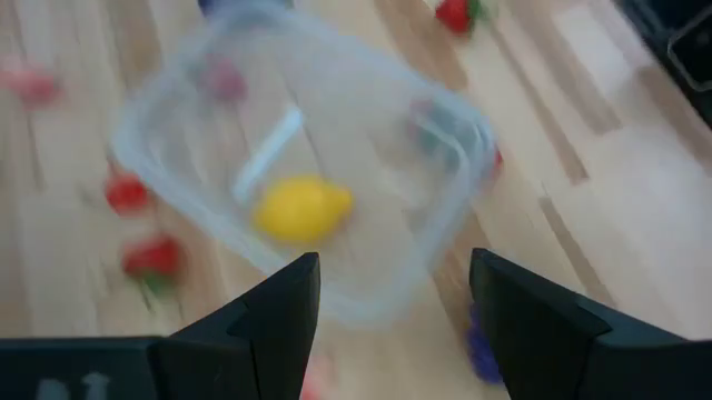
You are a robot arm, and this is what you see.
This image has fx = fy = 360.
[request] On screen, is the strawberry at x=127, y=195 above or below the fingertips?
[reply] above
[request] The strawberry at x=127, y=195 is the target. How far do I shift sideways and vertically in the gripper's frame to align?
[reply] left 6.7 inches and down 0.9 inches
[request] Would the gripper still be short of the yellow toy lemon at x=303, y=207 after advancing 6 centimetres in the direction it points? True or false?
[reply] true
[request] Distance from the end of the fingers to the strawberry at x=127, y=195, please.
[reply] ~8.7 inches
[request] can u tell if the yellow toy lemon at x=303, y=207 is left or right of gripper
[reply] left
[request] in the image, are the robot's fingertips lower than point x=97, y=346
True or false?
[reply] false
